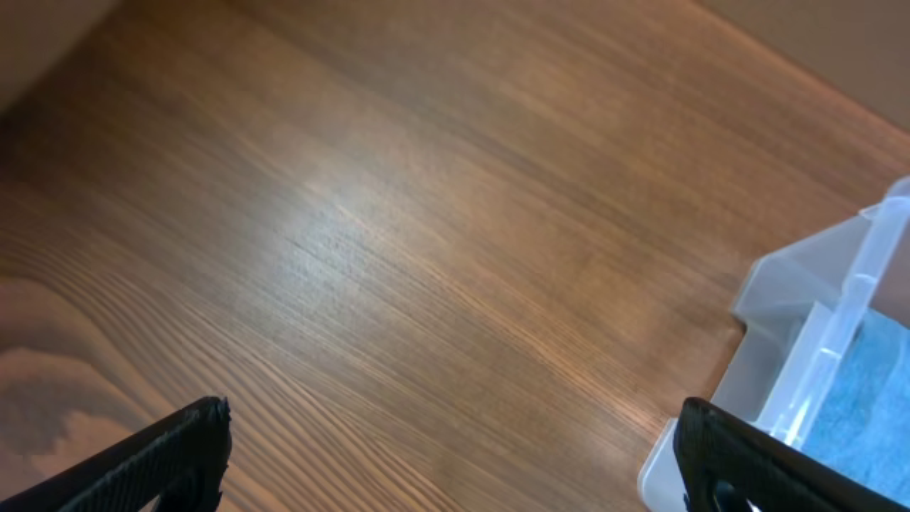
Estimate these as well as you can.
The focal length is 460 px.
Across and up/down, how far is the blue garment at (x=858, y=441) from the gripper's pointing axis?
The alignment correction needed for the blue garment at (x=858, y=441) in the gripper's own frame is 26.4 cm to the right and 16.8 cm down.
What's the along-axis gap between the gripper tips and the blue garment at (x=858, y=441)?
I'd say 14.5 cm.
